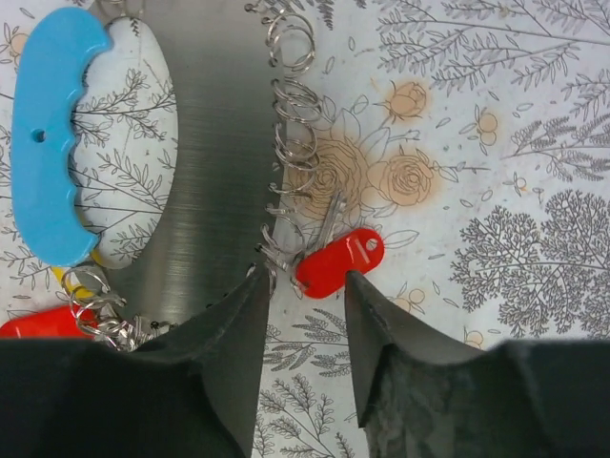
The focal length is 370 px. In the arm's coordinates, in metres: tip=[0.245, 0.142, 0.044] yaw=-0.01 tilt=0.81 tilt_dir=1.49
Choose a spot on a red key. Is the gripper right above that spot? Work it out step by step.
Red key: at (358, 252)
Going straight down, the gripper lands at: (301, 265)
Offset right in the picture ≈ 0.029 m
Offset up in the picture ≈ 0.006 m
Picture right, in the arm's axes = (cos(yaw), sin(yaw)) = (cos(-0.01), sin(-0.01)) = (1.000, -0.010)
Picture up, in the arm's axes = (-sin(yaw), cos(yaw)) = (0.010, 1.000)
Move = offset right × picture right + offset up × picture up = 0.029 × (1.000, -0.010) + 0.006 × (0.010, 1.000) = (0.029, 0.006) m
New position = tip + move = (0.245, 0.142) + (0.029, 0.006) = (0.274, 0.148) m
Distance to move = √(0.029² + 0.006²) = 0.030 m
Lined up (within 0.02 m)? 0.030 ≥ 0.02, so no
